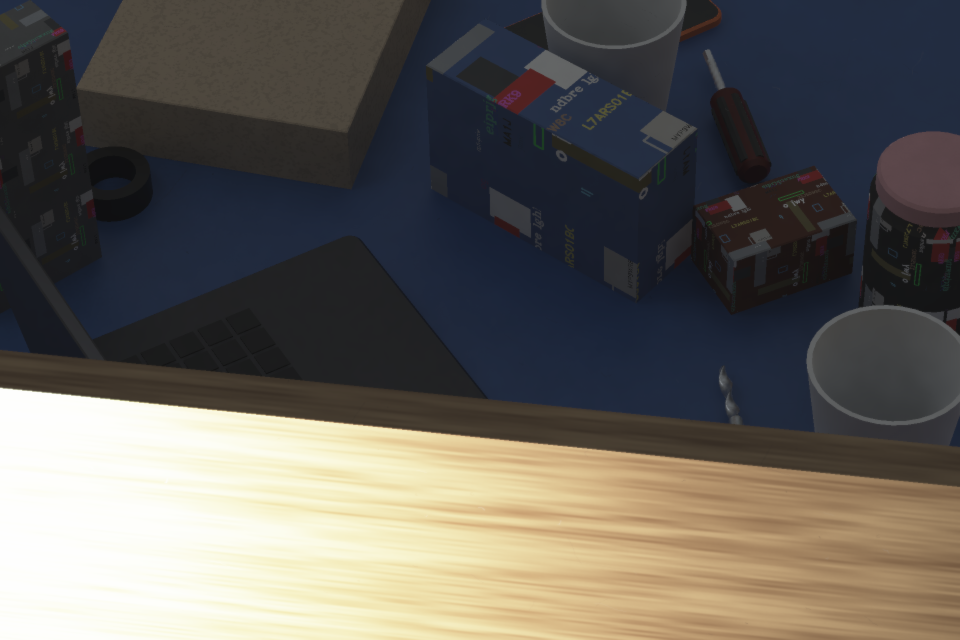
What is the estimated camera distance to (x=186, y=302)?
1871 millimetres

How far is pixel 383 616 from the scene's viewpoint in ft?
4.10

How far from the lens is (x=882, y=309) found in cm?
173.3

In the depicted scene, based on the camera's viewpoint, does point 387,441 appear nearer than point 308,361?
Yes

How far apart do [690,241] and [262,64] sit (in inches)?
11.81

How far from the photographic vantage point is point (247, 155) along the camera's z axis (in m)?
1.96

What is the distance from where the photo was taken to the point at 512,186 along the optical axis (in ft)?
6.21

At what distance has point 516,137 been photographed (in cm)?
186.1

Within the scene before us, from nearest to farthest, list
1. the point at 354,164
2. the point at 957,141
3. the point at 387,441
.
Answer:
the point at 387,441, the point at 957,141, the point at 354,164

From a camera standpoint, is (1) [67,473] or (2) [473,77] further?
(2) [473,77]

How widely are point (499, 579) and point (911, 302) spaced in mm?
637

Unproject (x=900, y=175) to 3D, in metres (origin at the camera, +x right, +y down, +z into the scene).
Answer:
(0.241, -0.083, 1.767)

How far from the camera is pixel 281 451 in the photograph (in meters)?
1.19

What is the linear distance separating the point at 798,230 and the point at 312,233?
30.6 cm

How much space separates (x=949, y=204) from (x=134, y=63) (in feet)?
1.79

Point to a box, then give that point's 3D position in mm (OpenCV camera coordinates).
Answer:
[773,239], at (176, -48, 1849)

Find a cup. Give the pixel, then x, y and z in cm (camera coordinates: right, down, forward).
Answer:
[886, 376], at (23.3, 3.2, 176.1)

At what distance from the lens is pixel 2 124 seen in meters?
1.79

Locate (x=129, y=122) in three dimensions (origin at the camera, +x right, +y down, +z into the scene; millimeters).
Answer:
(-224, -126, 1964)
